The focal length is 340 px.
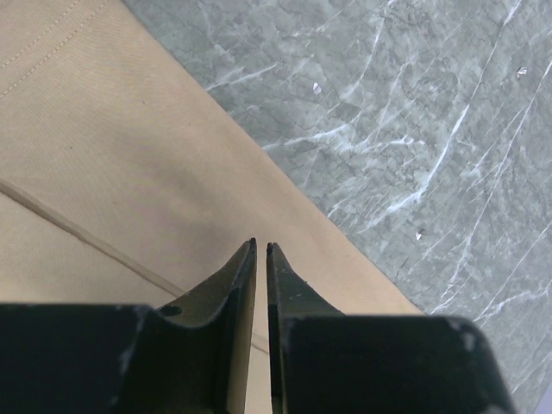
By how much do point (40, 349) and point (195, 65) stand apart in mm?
176

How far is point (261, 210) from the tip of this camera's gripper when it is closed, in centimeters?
7.5

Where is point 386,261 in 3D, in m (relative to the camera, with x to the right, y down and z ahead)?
(0.100, 0.047, 0.302)

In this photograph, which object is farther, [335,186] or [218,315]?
[335,186]

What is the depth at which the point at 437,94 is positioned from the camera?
0.28m

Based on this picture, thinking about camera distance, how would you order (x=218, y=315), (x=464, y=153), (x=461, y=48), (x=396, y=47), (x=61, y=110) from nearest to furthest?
(x=218, y=315) < (x=61, y=110) < (x=396, y=47) < (x=461, y=48) < (x=464, y=153)

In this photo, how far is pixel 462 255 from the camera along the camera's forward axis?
365mm

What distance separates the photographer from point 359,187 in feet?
0.86

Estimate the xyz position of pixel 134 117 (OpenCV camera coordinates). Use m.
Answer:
(-0.071, -0.047, 0.171)

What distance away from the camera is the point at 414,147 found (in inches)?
11.17

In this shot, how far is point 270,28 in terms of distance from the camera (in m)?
0.20

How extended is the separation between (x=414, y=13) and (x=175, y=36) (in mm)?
182

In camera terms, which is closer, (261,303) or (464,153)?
(261,303)

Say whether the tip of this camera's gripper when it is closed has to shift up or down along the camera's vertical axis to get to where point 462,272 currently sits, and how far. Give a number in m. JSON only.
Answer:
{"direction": "down", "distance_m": 0.052}

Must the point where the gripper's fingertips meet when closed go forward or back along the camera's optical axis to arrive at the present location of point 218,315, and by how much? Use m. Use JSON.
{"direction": "back", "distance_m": 0.078}

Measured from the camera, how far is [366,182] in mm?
265

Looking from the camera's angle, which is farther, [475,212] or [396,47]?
[475,212]

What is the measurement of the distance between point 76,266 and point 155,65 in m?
0.11

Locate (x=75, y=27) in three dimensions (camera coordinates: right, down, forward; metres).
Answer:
(-0.090, -0.082, 0.150)

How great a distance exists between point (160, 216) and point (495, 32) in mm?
329

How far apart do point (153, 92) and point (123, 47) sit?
2.4cm

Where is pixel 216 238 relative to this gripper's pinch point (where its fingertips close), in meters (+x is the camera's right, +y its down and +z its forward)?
(-0.031, 0.001, 0.062)

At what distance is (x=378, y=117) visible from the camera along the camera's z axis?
0.26 metres

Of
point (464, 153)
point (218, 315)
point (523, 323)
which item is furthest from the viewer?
point (523, 323)

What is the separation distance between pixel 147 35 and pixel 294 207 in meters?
0.13

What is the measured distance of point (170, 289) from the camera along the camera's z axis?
20.4cm

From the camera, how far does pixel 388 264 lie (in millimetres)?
303
